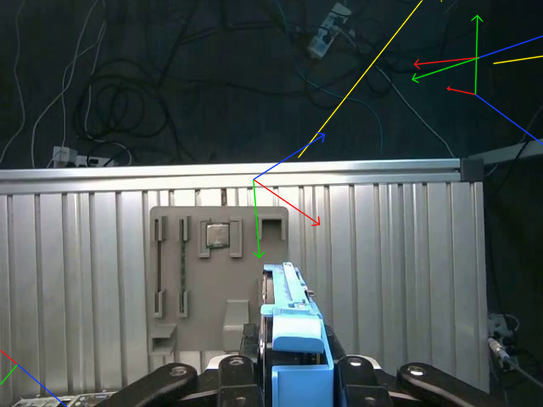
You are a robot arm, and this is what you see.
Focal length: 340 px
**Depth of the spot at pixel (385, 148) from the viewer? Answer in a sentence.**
The spot at pixel (385, 148) is at a depth of 139cm.

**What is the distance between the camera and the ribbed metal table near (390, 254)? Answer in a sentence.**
The ribbed metal table near (390, 254) has a depth from the camera of 53cm.

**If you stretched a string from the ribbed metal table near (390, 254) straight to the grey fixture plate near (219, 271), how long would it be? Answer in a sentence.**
From the ribbed metal table near (390, 254) to the grey fixture plate near (219, 271) it is 27cm.

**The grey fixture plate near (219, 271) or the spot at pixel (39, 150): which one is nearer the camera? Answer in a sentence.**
Looking at the grey fixture plate near (219, 271) and the spot at pixel (39, 150), what sits nearer the lens is the grey fixture plate near (219, 271).

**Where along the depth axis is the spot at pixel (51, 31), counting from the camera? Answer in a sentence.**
The range from the camera to the spot at pixel (51, 31) is 132cm.

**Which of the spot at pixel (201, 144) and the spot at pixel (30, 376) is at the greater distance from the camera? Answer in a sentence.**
In this photo, of the spot at pixel (201, 144) and the spot at pixel (30, 376), the more distant one is the spot at pixel (201, 144).

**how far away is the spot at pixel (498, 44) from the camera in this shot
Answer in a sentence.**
The spot at pixel (498, 44) sits 142cm from the camera.

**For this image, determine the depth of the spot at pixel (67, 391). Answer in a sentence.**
The z-distance from the camera to the spot at pixel (67, 391) is 50cm.

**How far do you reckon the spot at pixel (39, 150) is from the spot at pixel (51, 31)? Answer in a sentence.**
A straight line from the spot at pixel (39, 150) to the spot at pixel (51, 31) would be 48cm long.

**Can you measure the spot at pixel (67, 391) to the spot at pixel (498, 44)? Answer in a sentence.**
The real-world distance between the spot at pixel (67, 391) and the spot at pixel (498, 44) is approximately 185cm.

